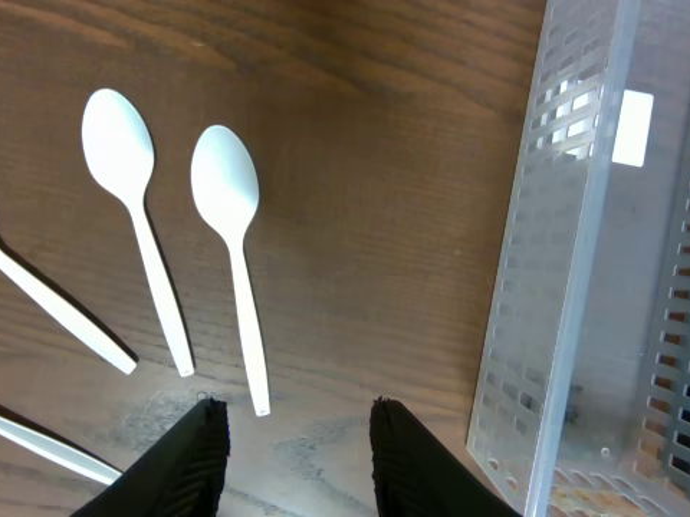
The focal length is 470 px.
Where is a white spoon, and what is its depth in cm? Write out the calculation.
Position in the image: (224, 181)
Opposite edges: (215, 127), (263, 414)
Size in pixels = sqrt((263 - 215)^2 + (414 - 127)^2) = 291 px
Physical size ≈ 17.1 cm
Distance from the camera = focal length * physical size / size in pixels = 470 * 17.1 / 291 = 27.6 cm
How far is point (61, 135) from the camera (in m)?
0.264
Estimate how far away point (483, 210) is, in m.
0.284
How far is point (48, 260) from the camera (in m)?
0.265
